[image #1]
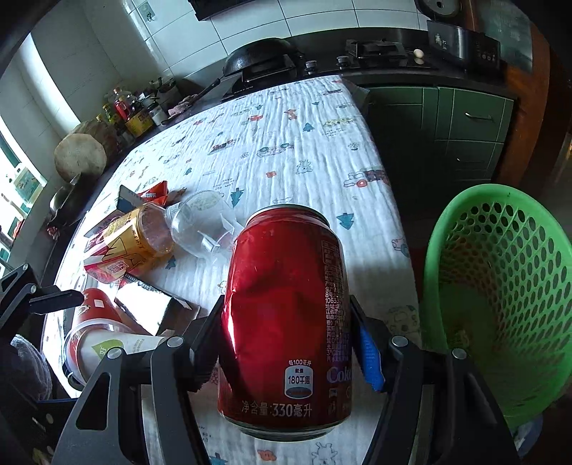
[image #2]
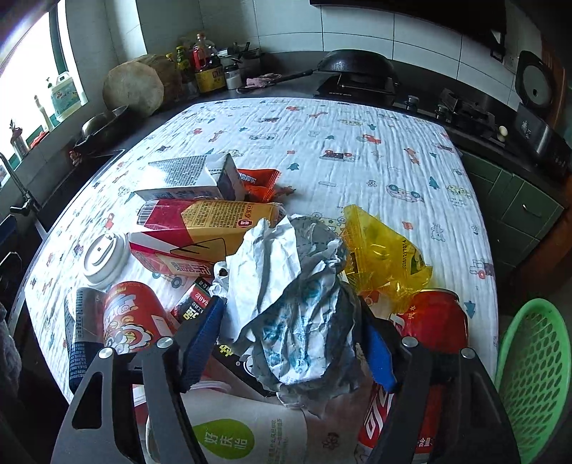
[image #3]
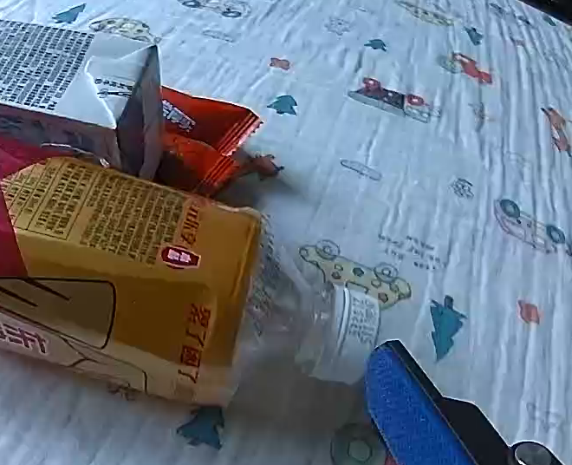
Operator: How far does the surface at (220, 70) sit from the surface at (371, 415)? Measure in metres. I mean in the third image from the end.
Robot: 1.27 m
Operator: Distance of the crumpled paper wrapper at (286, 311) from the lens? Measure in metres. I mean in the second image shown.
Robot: 0.08 m
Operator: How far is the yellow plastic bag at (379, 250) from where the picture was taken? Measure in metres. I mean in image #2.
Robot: 0.12 m
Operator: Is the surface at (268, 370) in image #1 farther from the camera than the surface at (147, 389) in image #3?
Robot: No
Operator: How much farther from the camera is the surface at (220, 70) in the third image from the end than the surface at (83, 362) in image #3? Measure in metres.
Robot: 0.67 m
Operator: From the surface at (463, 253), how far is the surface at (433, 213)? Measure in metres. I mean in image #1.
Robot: 0.79 m
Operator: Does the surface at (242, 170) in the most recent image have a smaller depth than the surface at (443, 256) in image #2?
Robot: No
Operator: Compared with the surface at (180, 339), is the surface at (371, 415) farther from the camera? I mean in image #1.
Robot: Yes
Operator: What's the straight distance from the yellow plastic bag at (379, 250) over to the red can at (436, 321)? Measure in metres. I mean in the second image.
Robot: 0.06 m
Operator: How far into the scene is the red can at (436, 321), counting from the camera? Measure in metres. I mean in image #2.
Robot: 0.10 m
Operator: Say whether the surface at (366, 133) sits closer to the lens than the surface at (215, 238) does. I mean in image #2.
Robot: No
